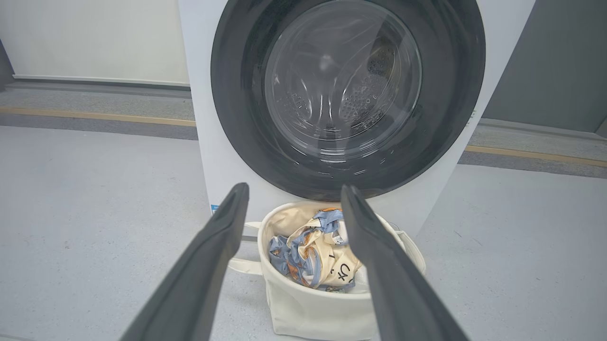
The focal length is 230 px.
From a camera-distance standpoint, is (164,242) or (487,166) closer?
(164,242)

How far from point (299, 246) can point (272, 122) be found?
280 millimetres

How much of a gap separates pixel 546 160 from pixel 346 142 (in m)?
1.378

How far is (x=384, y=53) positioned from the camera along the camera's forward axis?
41.1cm

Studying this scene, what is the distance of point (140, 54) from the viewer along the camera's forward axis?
4.019 feet

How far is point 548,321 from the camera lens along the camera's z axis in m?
0.557

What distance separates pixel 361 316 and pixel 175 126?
1.233 metres

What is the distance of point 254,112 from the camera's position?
18.76 inches

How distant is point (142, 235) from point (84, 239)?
0.175 m

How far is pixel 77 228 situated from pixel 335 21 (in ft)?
3.184

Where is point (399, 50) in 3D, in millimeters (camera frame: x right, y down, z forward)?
(173, -201, 400)

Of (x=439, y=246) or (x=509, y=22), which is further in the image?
(x=439, y=246)

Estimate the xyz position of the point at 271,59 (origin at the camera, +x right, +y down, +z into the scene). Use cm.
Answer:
(-5.4, -19.7, 43.1)

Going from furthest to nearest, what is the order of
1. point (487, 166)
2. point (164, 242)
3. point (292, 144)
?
1. point (487, 166)
2. point (164, 242)
3. point (292, 144)

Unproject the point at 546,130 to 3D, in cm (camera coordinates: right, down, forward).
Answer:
(154.9, -22.2, 137.0)

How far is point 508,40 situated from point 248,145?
0.517 meters

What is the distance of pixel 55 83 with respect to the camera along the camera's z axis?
51.67 inches

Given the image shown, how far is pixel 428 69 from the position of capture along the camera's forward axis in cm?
40.0

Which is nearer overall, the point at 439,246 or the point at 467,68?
the point at 467,68

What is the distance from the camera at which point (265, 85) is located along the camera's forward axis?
18.15 inches

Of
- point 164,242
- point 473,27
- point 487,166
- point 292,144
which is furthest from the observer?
point 487,166

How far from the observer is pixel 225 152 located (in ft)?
1.770

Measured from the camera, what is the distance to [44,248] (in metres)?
0.654
